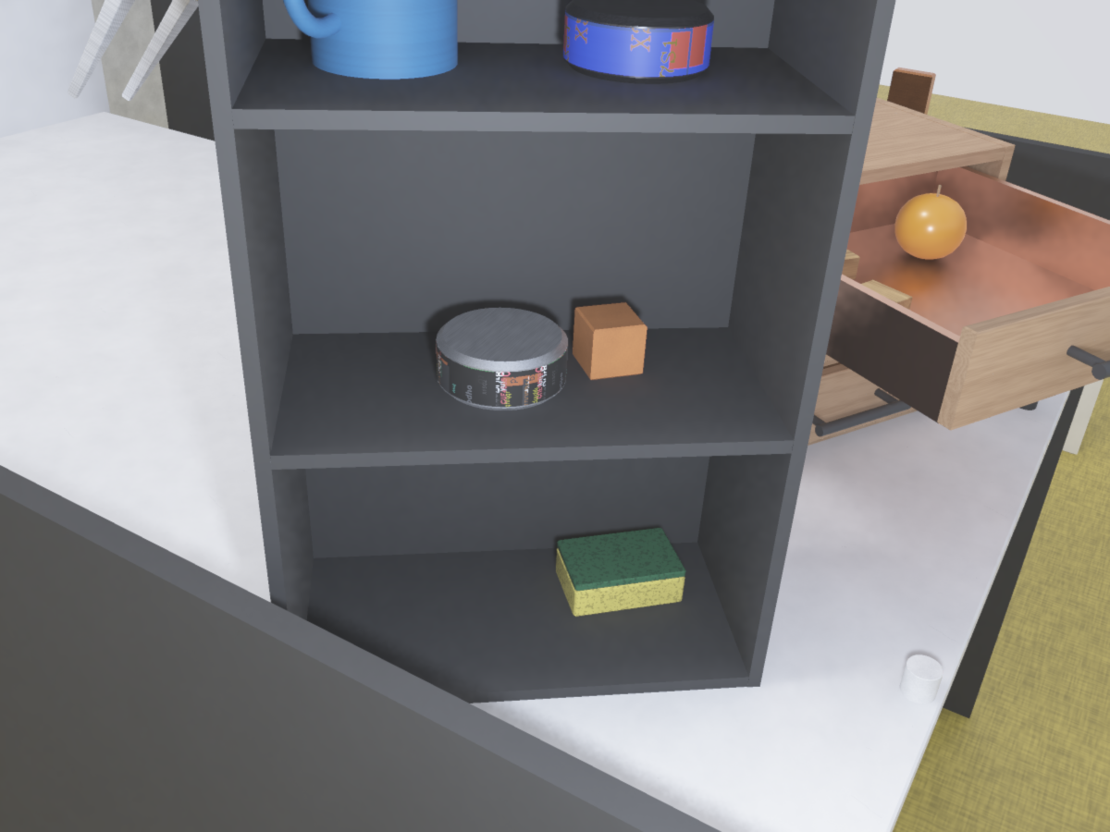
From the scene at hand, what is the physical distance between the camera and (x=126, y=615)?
2.202 ft

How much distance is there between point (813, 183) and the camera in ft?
2.023

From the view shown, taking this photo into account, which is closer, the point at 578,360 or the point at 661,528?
the point at 578,360

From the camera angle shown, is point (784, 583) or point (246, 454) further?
point (246, 454)

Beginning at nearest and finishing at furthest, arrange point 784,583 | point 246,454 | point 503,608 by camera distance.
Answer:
point 503,608
point 784,583
point 246,454

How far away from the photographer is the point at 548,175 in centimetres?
71.5

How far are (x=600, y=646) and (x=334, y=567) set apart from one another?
0.223 meters

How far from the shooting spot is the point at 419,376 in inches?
27.86

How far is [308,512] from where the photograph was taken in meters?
0.825

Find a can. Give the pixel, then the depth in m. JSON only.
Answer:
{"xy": [501, 359], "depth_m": 0.660}

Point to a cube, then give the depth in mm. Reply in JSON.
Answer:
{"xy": [609, 340], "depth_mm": 701}

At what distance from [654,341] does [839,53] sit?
252 millimetres

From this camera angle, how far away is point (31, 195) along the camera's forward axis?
60.60 inches

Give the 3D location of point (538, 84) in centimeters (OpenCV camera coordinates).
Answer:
(-0.9, -18.1, 58.3)

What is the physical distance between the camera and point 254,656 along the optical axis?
0.610 m

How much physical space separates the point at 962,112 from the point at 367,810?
490.2cm

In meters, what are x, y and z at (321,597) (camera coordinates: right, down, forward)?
(-0.178, 0.138, 0.815)

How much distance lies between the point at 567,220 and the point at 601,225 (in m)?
0.024

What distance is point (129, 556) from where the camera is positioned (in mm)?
643
